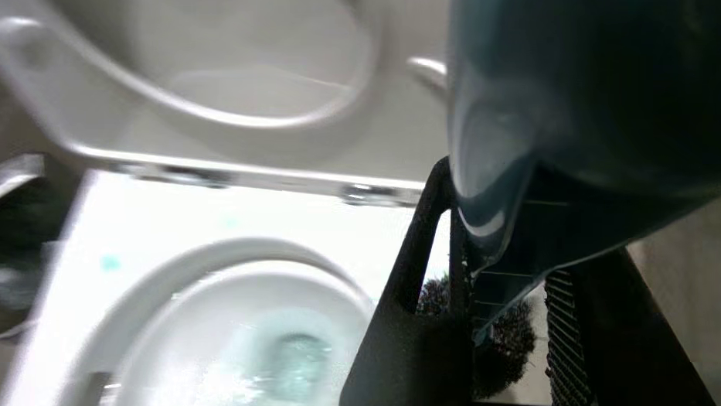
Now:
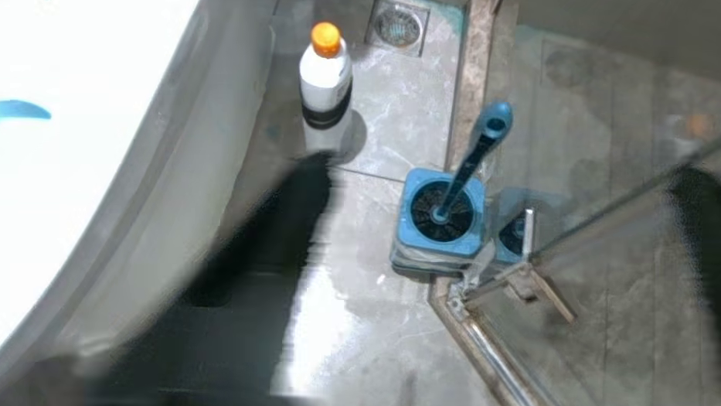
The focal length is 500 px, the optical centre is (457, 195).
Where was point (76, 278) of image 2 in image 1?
out of view
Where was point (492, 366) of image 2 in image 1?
out of view
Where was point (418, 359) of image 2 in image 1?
out of view
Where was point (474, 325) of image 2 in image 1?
out of view
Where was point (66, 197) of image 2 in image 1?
out of view
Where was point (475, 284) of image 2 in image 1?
out of view
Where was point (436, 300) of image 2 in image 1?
out of view
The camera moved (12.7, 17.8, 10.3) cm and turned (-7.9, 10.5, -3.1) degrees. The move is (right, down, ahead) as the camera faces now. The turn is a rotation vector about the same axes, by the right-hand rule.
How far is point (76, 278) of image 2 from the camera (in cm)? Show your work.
Match in image 1: out of view, so can't triangulate
Estimated depth ~ 32.5 cm
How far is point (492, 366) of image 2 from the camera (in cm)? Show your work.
Match in image 1: out of view, so can't triangulate
Estimated depth ~ 68.4 cm
